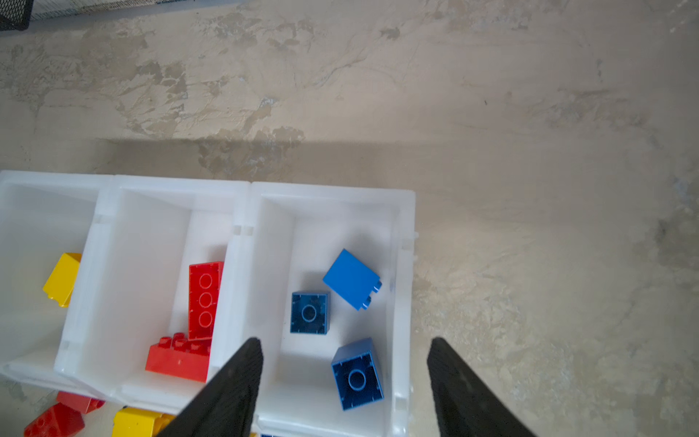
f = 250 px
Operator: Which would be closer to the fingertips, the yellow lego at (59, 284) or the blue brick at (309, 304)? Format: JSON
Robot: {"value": "blue brick"}
